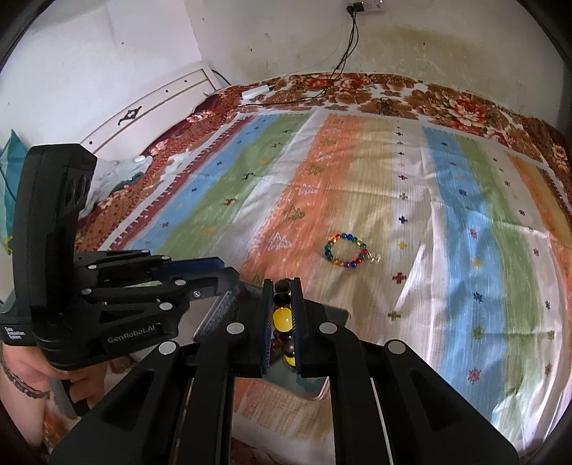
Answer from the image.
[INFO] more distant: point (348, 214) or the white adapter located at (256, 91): the white adapter located at (256, 91)
